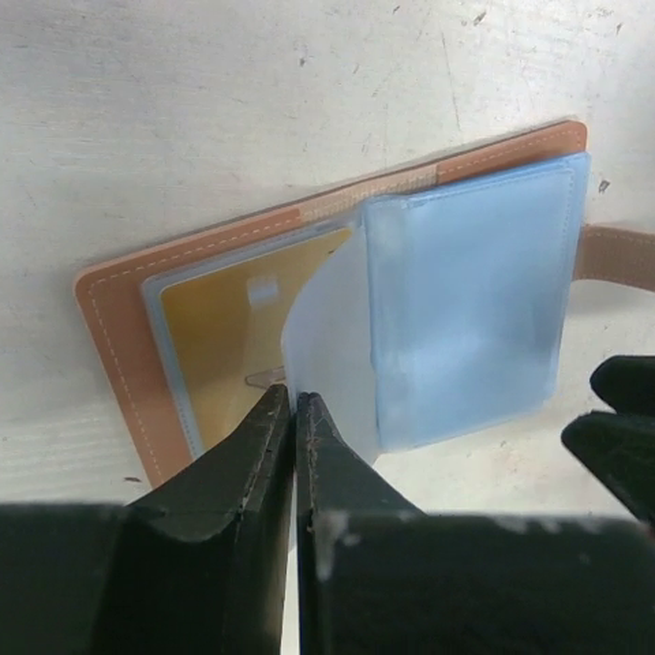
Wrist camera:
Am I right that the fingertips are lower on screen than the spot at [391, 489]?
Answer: no
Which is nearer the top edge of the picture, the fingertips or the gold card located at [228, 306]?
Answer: the gold card located at [228, 306]
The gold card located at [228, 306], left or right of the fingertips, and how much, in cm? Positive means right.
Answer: -1.9
